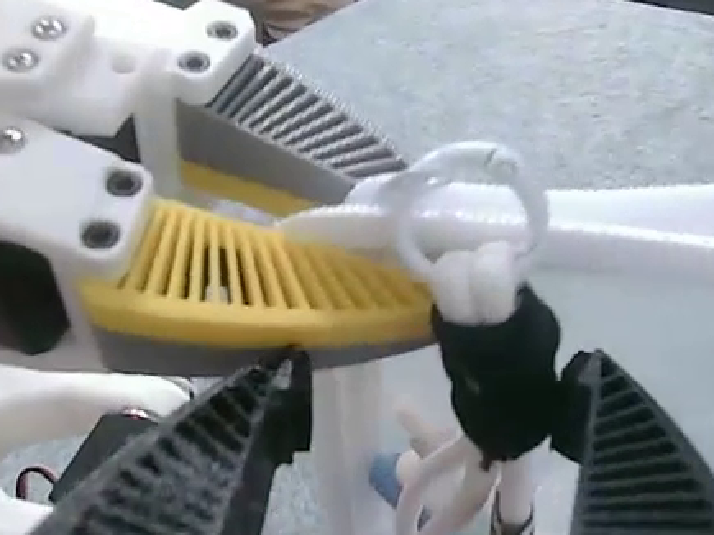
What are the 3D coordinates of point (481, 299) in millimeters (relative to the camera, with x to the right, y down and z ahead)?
(21, 5, 124)

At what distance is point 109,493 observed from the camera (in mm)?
91

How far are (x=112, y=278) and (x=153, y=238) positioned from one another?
0.010 metres

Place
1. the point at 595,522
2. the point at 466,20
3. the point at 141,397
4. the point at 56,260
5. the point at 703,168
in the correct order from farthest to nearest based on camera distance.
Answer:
the point at 466,20, the point at 703,168, the point at 141,397, the point at 56,260, the point at 595,522

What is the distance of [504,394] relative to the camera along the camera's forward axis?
0.431 feet

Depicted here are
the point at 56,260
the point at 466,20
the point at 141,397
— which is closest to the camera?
the point at 56,260

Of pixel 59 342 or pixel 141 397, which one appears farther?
pixel 141 397

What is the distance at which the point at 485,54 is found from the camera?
0.614m

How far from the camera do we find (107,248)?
0.121 m

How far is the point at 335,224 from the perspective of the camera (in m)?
0.138

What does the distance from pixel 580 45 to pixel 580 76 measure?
0.158 ft

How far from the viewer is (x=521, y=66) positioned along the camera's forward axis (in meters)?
0.585

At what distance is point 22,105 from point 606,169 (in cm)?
39.6

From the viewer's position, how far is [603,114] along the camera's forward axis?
50.8 cm

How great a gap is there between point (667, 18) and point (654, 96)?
4.51 inches

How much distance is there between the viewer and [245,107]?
0.500 feet

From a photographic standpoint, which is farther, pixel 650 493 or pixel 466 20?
pixel 466 20

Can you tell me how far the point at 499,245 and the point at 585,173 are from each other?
1.196 ft

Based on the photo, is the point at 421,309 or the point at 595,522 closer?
the point at 595,522

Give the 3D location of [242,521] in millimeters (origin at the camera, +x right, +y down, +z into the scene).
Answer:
(-15, 32, 97)

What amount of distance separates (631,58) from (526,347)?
19.22 inches

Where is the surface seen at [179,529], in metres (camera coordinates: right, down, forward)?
(-0.020, 0.030, 0.088)

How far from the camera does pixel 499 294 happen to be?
12.4 cm
